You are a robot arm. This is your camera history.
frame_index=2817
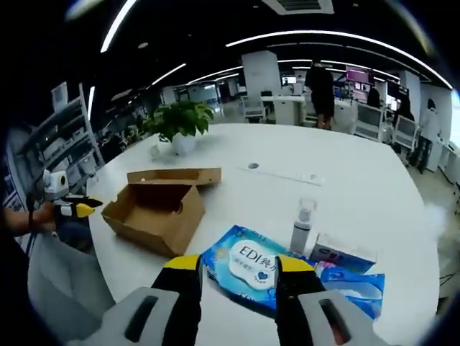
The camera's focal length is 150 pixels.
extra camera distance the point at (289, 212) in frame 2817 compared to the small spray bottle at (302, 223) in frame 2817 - 13.8 centimetres
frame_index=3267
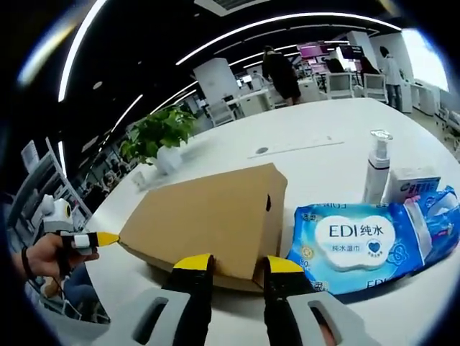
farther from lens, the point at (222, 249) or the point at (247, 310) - the point at (247, 310)
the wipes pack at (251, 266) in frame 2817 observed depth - 21.7 centimetres
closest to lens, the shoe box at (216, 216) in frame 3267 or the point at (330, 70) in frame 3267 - the shoe box at (216, 216) in frame 3267
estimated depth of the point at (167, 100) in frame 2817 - 505.2 centimetres
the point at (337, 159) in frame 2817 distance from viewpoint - 50.5 centimetres
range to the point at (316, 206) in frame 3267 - 18.2 centimetres
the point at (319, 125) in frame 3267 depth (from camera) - 46.1 centimetres
